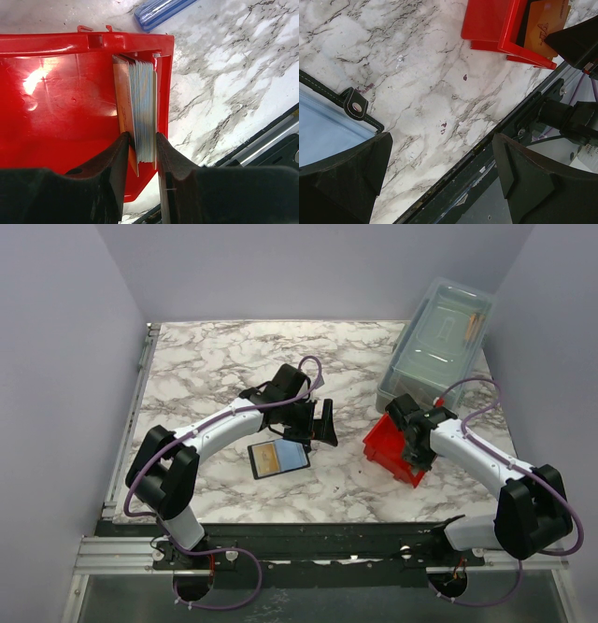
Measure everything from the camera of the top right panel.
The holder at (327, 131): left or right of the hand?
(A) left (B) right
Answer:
(A)
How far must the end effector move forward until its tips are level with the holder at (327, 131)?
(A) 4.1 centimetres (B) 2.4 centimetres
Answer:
(B)
